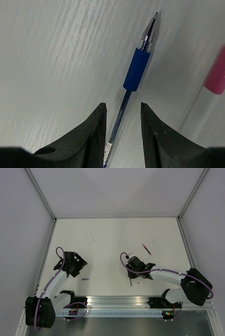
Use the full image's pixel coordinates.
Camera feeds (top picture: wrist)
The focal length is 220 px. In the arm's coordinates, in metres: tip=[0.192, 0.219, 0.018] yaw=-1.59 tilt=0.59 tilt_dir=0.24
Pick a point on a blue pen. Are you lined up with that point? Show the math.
Blue pen: at (136, 68)
Where the gripper would land: (126, 100)
Error right in the picture ≈ 0.007 m
Error up in the picture ≈ 0.026 m
Picture right, in the arm's axes = (cos(yaw), sin(yaw)) = (cos(-1.59), sin(-1.59)) = (-0.019, -1.000)
Picture up, in the arm's axes = (-sin(yaw), cos(yaw)) = (1.000, -0.019)
Move = error right × picture right + error up × picture up = 0.007 × (-0.019, -1.000) + 0.026 × (1.000, -0.019) = (0.026, -0.007) m
New position = tip + move = (0.192, 0.219) + (0.026, -0.007) = (0.218, 0.212) m
Length of the move = √(0.026² + (-0.007)²) = 0.027 m
Lined up (within 0.02 m)? 0.027 ≥ 0.02, so no
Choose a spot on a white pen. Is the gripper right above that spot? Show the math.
White pen: at (221, 71)
Where the gripper would land: (126, 100)
Error right in the picture ≈ 0.063 m
Error up in the picture ≈ 0.026 m
Picture right, in the arm's axes = (cos(yaw), sin(yaw)) = (cos(-1.59), sin(-1.59)) = (-0.019, -1.000)
Picture up, in the arm's axes = (-sin(yaw), cos(yaw)) = (1.000, -0.019)
Move = error right × picture right + error up × picture up = 0.063 × (-0.019, -1.000) + 0.026 × (1.000, -0.019) = (0.025, -0.063) m
New position = tip + move = (0.192, 0.219) + (0.025, -0.063) = (0.217, 0.156) m
Length of the move = √(0.025² + (-0.063)²) = 0.068 m
Lined up (within 0.02 m)? 0.068 ≥ 0.02, so no
